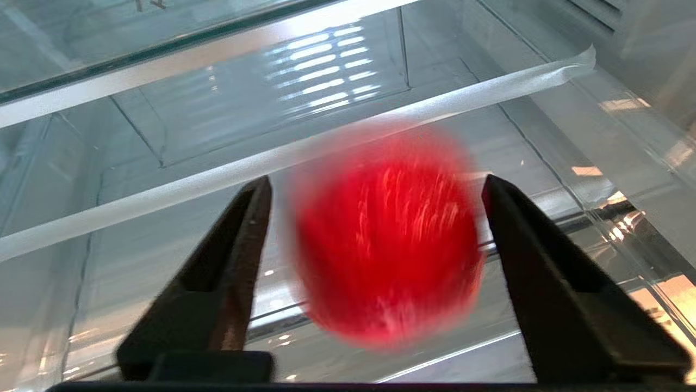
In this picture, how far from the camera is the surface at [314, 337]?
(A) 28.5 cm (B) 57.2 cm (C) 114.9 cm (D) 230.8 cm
(A) 28.5 cm
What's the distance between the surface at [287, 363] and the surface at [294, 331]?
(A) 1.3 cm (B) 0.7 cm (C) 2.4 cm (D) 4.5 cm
(C) 2.4 cm
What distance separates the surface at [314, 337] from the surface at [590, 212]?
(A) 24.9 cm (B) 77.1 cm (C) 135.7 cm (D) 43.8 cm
(A) 24.9 cm
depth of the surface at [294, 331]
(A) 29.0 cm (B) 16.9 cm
(A) 29.0 cm
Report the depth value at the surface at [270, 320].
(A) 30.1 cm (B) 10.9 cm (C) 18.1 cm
(A) 30.1 cm
